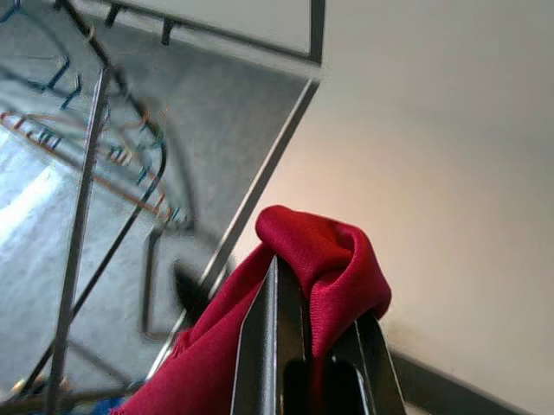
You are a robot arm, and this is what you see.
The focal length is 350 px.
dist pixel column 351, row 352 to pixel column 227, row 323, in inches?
Roughly 1.6 inches in a straight line.

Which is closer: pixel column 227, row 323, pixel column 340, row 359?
Pixel column 340, row 359 is nearer the lens.

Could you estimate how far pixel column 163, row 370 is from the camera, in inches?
Around 3.7 inches.

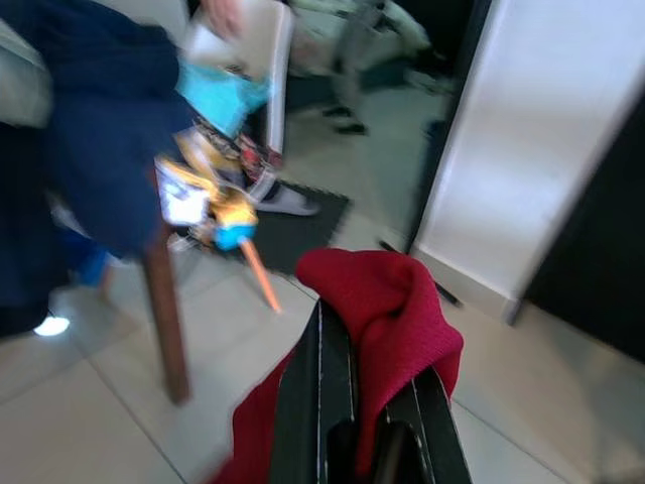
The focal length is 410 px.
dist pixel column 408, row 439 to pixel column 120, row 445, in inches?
Roughly 39.7 inches in a straight line.

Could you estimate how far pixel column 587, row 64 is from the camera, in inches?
Around 32.9 inches.

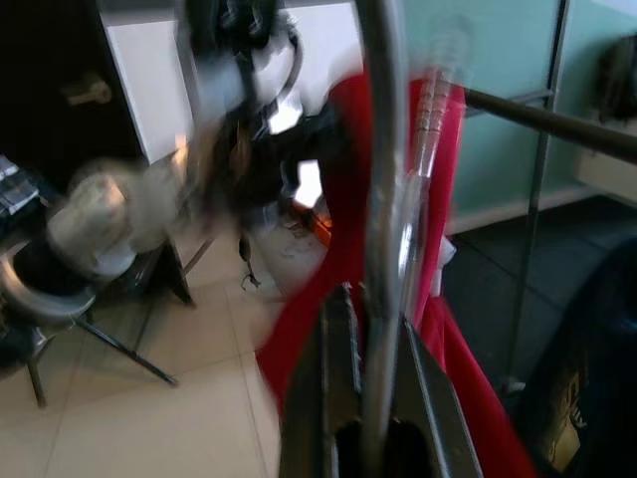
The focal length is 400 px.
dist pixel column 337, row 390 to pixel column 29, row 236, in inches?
Roughly 13.4 inches in a straight line.

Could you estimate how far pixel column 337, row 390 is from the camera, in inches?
Around 2.7 inches.

